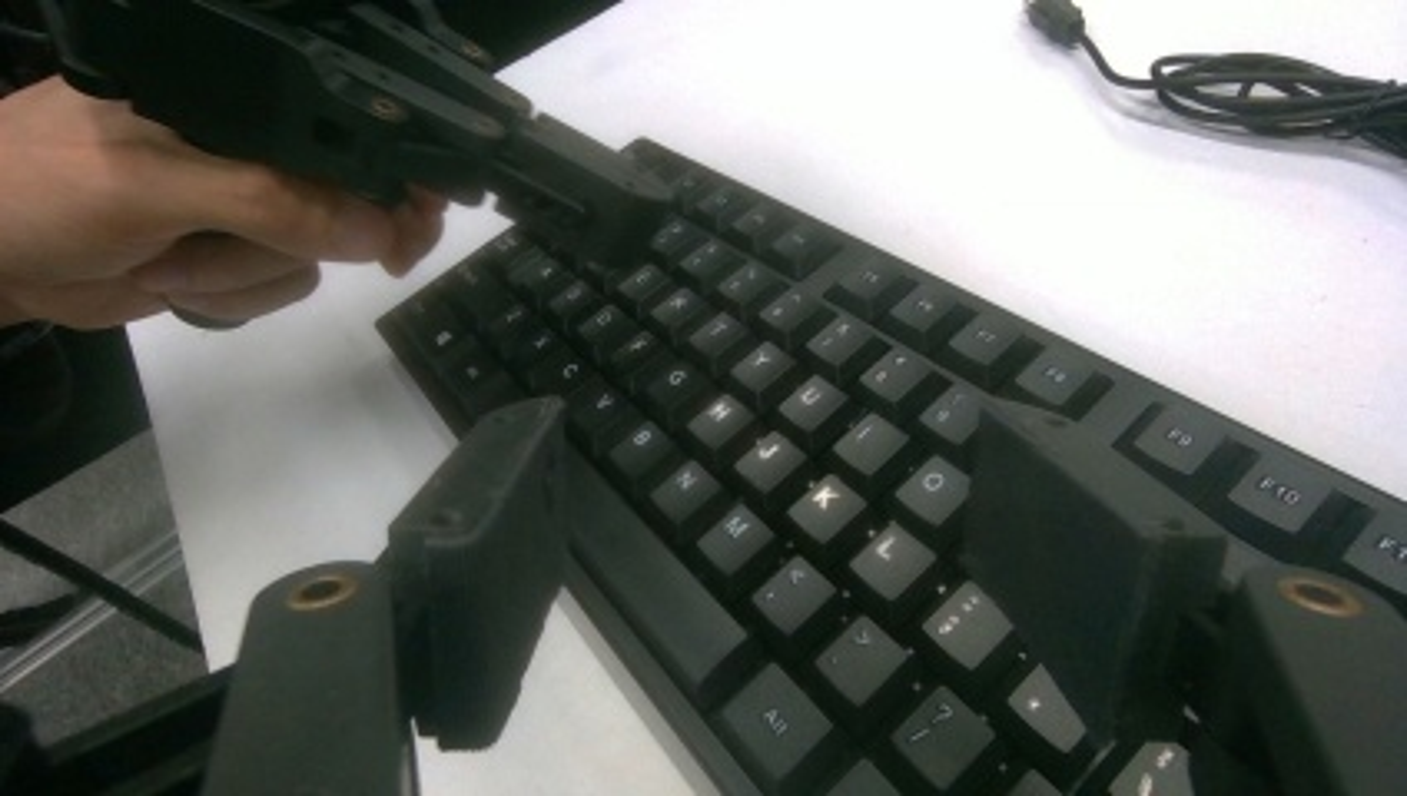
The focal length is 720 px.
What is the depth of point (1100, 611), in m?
0.07
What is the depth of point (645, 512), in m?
0.18
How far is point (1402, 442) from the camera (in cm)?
15.8
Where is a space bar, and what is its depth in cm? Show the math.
Pixel: (695, 638)
Opposite edges: (615, 604), (673, 553)
Size in the image = sqrt((673 - 615)**2 + (604 - 553)**2) = 77 px
True size ~ 1.7 cm
Depth = focal length * true size / size in the image = 720 * 1.7 / 77 = 15.9 cm
